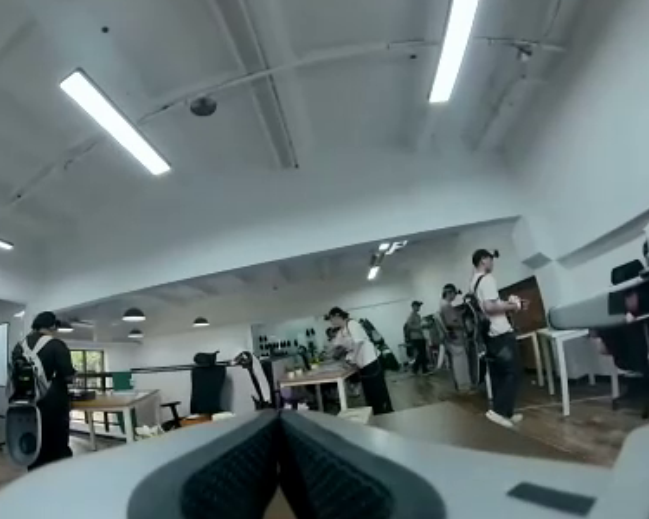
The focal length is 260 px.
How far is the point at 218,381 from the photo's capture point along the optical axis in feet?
8.10

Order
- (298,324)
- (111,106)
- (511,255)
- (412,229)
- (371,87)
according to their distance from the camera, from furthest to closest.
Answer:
1. (298,324)
2. (511,255)
3. (412,229)
4. (371,87)
5. (111,106)

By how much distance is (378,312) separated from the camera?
5.60 meters

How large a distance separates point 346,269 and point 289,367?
304.5cm

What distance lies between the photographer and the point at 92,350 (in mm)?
4017

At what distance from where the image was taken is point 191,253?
320.2 centimetres

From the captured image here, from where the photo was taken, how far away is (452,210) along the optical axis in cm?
312.3

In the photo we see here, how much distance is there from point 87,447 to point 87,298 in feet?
7.61

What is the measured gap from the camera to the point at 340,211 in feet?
10.56

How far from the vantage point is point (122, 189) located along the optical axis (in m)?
3.16

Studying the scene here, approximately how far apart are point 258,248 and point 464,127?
122.69 inches

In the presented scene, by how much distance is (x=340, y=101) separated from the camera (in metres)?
2.73

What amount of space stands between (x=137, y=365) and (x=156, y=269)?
2.83 meters

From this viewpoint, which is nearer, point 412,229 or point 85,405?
point 85,405

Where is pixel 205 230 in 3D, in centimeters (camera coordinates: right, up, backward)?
(-159.9, 41.1, -328.8)

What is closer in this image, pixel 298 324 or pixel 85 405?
pixel 85 405

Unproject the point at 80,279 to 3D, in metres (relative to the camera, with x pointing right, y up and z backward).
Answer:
(-4.062, -0.255, -3.236)

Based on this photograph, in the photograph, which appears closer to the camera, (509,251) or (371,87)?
(371,87)

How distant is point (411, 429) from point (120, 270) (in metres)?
4.19

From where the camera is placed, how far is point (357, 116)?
117.64 inches

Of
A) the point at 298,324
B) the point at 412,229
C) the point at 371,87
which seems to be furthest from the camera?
the point at 298,324

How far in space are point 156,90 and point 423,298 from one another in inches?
227.52

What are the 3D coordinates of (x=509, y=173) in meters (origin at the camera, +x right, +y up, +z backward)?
(2.518, 1.176, -3.220)
